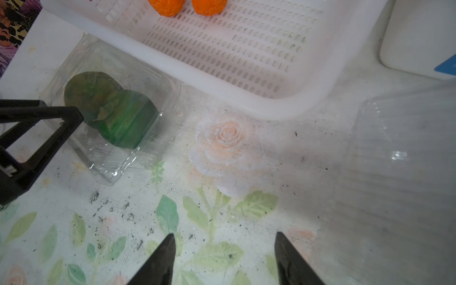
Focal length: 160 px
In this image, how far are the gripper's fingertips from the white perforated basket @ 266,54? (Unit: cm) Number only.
23.4
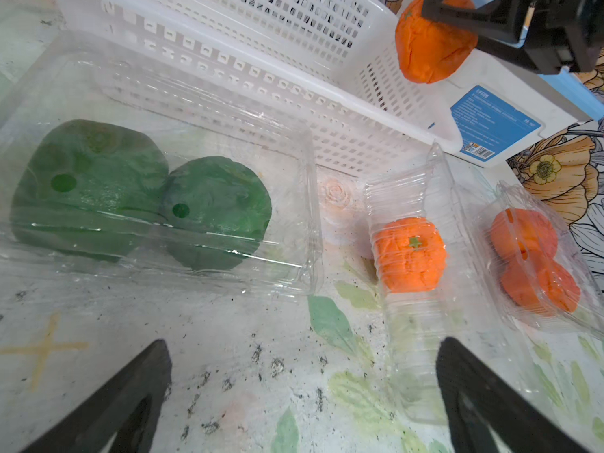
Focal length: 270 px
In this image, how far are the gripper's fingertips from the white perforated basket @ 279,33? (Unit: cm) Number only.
39.5
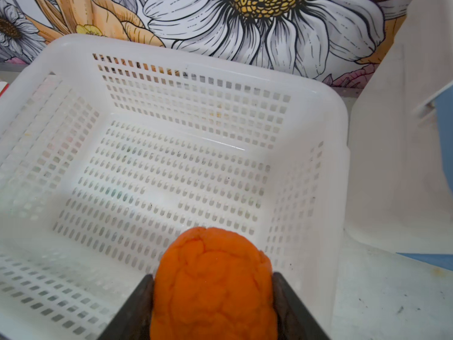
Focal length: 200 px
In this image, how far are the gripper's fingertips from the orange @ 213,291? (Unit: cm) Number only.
1.9
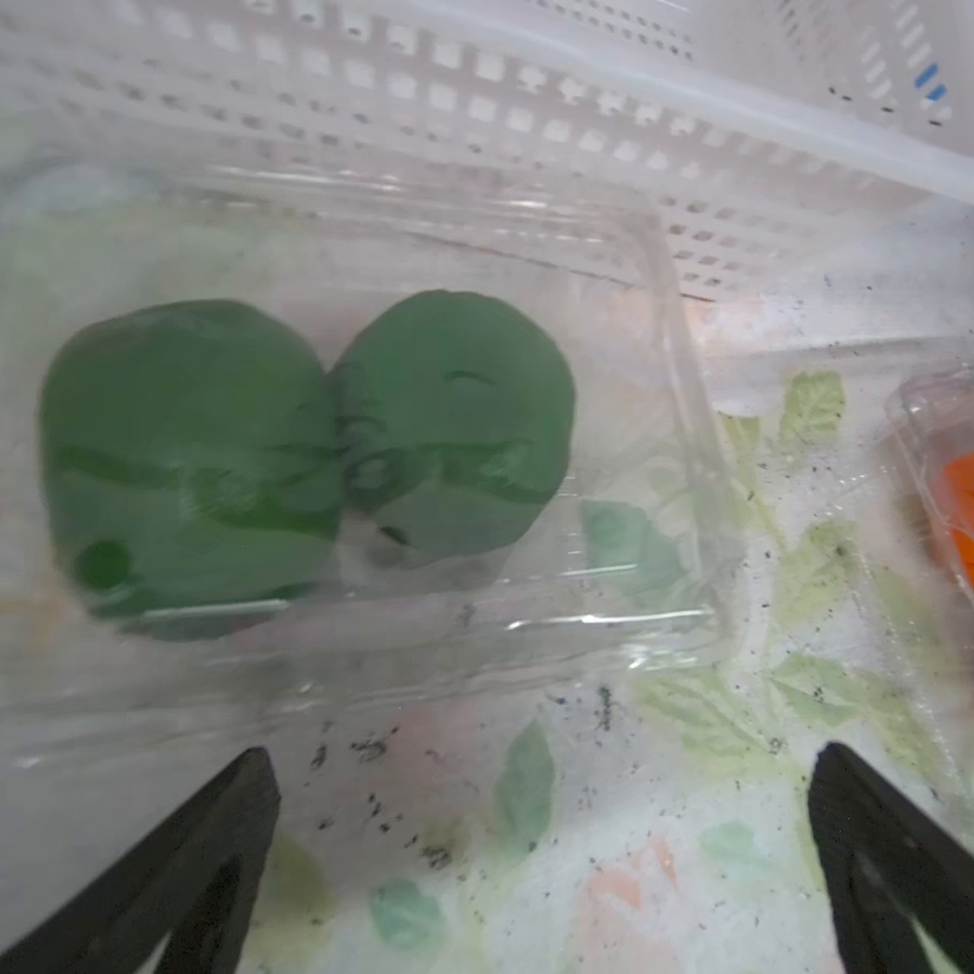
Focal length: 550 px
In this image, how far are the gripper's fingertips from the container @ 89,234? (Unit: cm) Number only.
21.5
